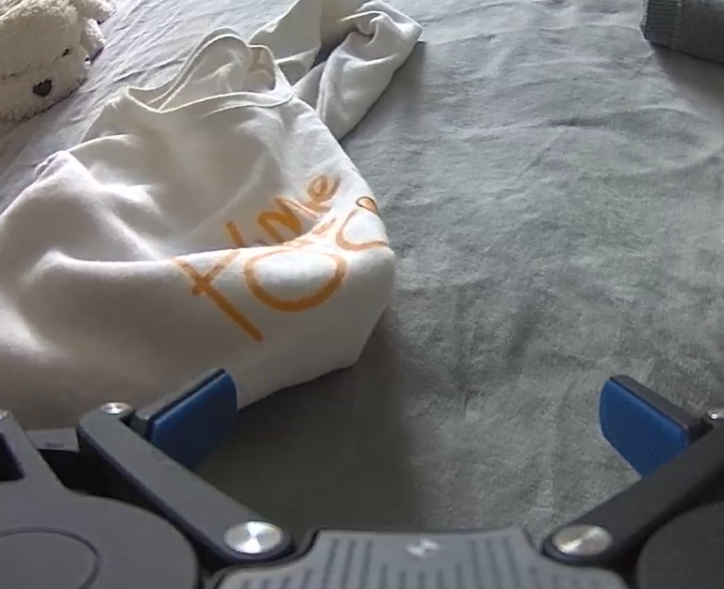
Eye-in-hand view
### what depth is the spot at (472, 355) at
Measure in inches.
~8.6 in.

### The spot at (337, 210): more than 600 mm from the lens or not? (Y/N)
N.

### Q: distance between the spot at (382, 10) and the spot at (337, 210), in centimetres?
~25.7 cm.

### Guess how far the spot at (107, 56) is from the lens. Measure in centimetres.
~55.1 cm.

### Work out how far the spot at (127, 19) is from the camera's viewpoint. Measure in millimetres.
~625 mm.

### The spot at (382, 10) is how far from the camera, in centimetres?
~41.7 cm.

